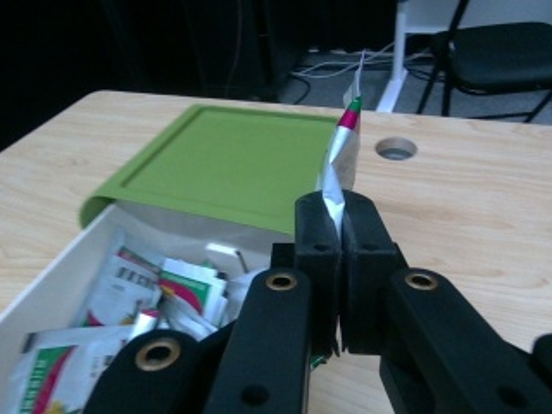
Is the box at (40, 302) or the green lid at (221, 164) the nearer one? box
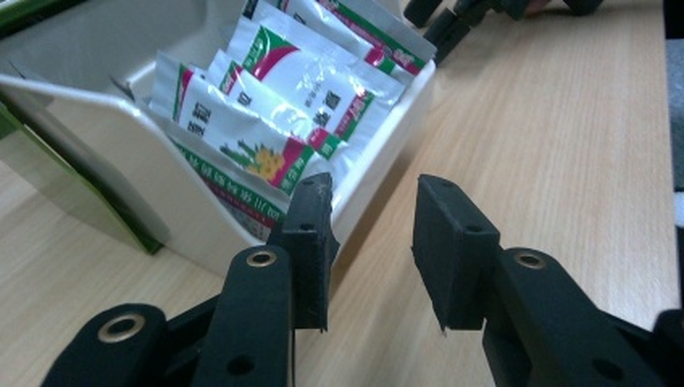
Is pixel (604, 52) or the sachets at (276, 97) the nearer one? sachets at (276, 97)
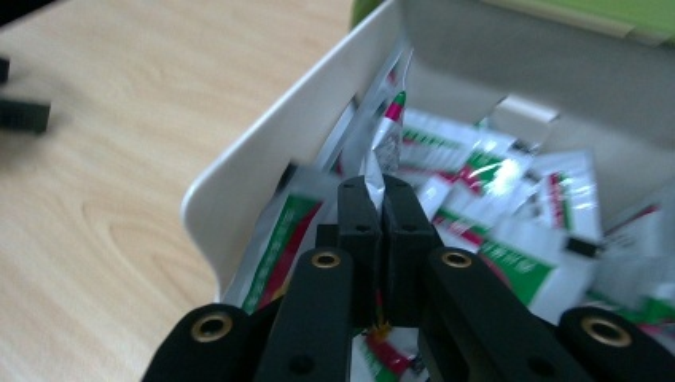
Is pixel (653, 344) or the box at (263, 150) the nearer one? pixel (653, 344)
